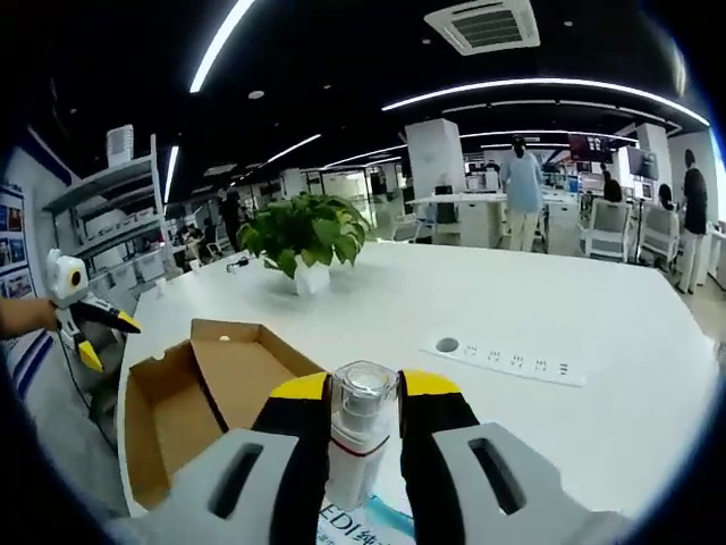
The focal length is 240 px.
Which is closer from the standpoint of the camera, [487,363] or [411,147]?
[487,363]

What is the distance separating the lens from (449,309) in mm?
490

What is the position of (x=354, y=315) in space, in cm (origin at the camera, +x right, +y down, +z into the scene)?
(-2.3, 10.6, 53.8)

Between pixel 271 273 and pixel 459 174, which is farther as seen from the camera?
pixel 459 174

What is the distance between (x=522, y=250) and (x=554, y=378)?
249.0 cm

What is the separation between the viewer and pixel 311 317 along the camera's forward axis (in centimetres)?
55.7

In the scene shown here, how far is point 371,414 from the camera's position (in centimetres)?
9.3

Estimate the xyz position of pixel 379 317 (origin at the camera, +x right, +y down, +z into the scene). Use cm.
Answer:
(3.3, 10.7, 51.4)

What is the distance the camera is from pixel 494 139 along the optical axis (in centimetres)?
488.7

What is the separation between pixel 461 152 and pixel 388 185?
1991 mm

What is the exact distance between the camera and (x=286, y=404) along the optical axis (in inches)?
2.96

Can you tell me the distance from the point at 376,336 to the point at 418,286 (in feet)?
0.756

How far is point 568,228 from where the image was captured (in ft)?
6.091

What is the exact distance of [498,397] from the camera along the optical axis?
0.818ft

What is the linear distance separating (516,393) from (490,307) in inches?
9.60

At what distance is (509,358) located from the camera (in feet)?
1.019

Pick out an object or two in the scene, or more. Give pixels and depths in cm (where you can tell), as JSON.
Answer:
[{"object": "blue pack", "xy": [357, 525]}, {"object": "green plant", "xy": [300, 234], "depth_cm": 59.5}, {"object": "bottle", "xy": [361, 437], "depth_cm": 9.2}]

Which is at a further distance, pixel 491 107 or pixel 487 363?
pixel 491 107
